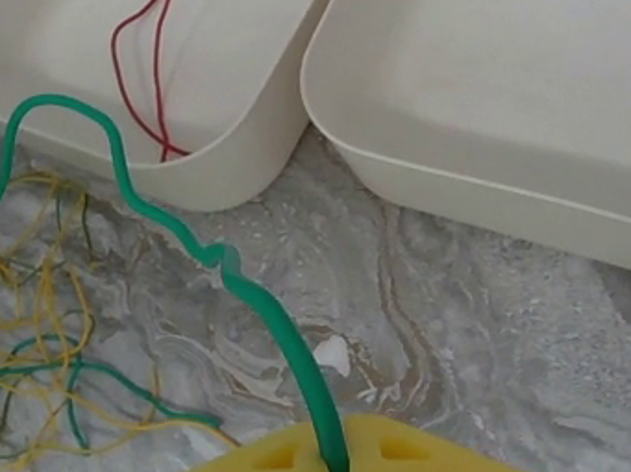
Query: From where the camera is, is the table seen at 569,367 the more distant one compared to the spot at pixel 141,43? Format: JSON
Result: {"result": false}
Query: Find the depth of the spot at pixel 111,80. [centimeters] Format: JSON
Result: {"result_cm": 48.2}
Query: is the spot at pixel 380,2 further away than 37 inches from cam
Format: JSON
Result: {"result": false}
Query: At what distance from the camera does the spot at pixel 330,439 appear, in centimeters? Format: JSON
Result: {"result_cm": 8.4}
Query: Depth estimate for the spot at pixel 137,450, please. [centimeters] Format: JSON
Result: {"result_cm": 37.7}
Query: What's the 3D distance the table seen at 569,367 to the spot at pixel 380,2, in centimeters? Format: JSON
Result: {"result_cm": 21.5}
